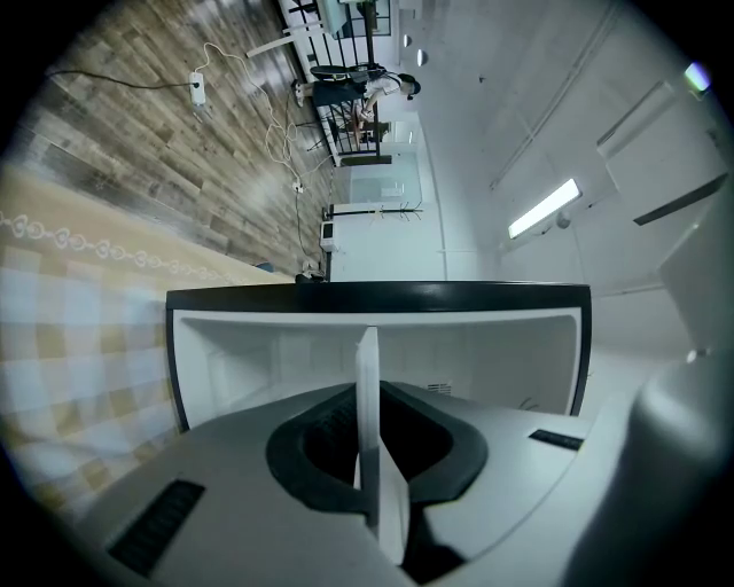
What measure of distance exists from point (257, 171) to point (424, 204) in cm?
264.2

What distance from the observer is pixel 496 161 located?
2276 mm

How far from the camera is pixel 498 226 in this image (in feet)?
8.133

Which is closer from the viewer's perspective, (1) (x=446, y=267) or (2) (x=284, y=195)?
(2) (x=284, y=195)

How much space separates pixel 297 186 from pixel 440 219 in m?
2.331

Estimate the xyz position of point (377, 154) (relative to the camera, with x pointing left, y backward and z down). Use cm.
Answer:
(-17.7, -298.1, -284.4)

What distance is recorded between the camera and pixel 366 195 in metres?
3.093

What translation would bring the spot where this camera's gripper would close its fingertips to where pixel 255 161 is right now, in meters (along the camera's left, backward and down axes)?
(0.984, -1.005, -1.192)

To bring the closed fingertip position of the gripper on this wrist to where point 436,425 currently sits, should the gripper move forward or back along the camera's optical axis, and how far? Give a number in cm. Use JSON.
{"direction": "back", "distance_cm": 5.3}

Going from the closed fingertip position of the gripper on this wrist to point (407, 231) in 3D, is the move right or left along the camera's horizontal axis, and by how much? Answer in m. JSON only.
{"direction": "right", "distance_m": 0.652}

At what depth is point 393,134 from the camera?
9.936ft

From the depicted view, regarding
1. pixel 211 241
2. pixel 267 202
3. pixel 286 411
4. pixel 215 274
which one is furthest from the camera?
pixel 267 202

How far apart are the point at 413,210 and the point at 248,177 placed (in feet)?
8.393

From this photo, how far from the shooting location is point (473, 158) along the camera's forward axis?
8.820 feet

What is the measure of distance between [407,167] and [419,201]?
2.770 feet

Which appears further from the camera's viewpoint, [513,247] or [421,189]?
[421,189]

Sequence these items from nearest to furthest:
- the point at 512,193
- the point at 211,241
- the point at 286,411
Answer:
the point at 286,411
the point at 211,241
the point at 512,193

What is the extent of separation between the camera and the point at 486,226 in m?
2.662

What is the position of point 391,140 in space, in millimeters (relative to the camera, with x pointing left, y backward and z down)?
(-491, -3060, -3358)

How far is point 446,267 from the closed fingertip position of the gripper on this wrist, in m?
2.942

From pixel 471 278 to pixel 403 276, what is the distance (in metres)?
1.169

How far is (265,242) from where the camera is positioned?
1.434 meters

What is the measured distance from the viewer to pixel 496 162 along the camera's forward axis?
228.6cm

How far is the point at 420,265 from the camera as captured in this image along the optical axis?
2.777 m

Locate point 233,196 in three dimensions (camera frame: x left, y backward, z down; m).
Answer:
(0.988, -0.978, -0.708)

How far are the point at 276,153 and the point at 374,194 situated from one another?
80.88 inches

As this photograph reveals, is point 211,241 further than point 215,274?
Yes
